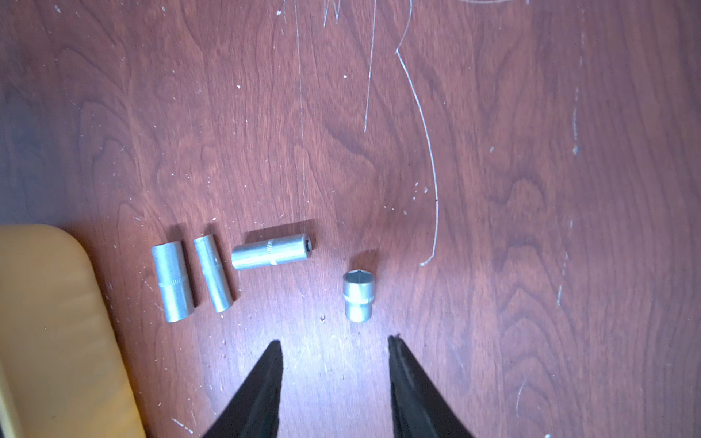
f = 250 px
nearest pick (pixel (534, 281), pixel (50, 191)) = pixel (534, 281)
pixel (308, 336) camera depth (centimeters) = 15.7
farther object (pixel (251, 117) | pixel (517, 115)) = pixel (251, 117)
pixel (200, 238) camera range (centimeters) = 15.5
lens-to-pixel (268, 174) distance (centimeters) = 15.4
